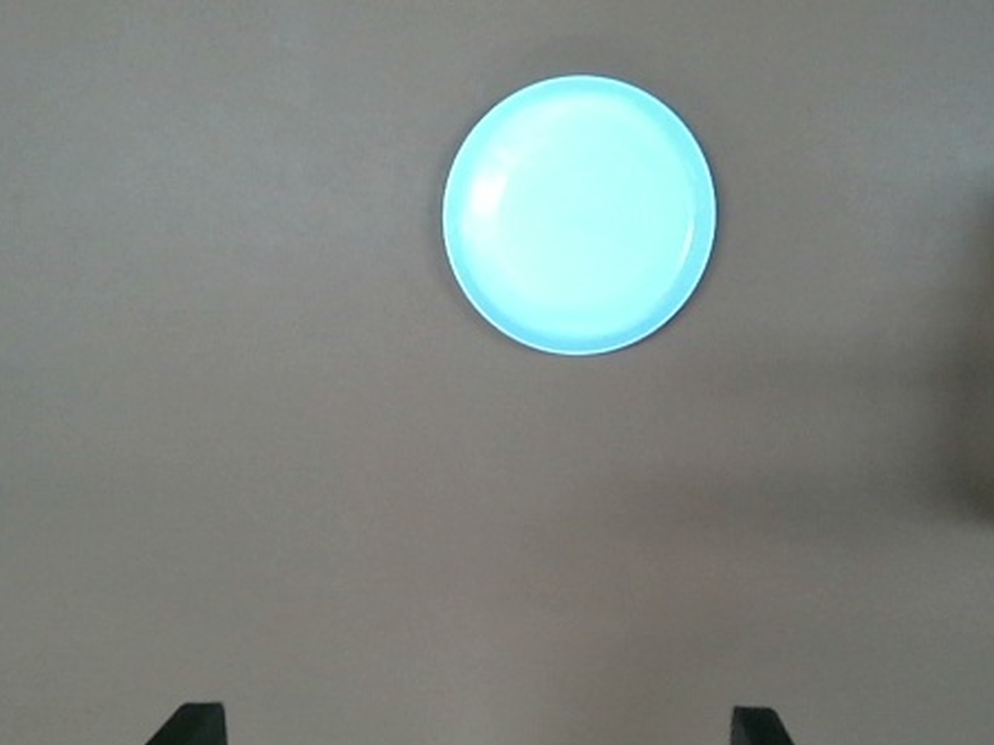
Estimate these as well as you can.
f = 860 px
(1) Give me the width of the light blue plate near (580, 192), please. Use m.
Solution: Approximately 0.185 metres.
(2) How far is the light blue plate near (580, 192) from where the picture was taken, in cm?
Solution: I'd estimate 58.9 centimetres.
